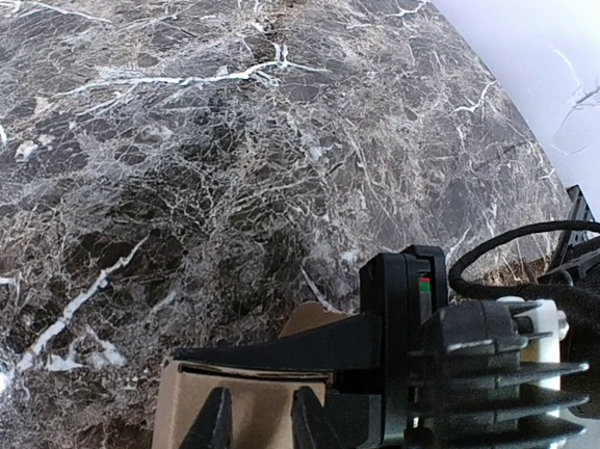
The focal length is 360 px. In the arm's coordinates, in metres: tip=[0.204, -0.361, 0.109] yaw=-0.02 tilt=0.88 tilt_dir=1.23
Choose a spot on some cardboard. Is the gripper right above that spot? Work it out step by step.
Cardboard: pixel (261, 394)
Spot straight below the gripper: (200, 380)
Offset right in the image ≈ 0.003 m
Offset up in the image ≈ 0.001 m
Image right, in the arm's axes = (cos(yaw), sin(yaw)) = (cos(-0.02), sin(-0.02)) = (1.000, -0.020)
Image up, in the arm's axes = (-sin(yaw), cos(yaw)) = (0.020, 1.000)
Move = offset right · image right + offset up · image up = 0.003 · (1.000, -0.020) + 0.001 · (0.020, 1.000) = (0.003, 0.001) m
Goal = tip + move = (0.204, -0.361) + (0.003, 0.001) = (0.207, -0.360) m
Length of the move = √(0.003² + 0.001²) = 0.003 m
Lined up (within 0.02 m)? 0.003 < 0.02, so yes
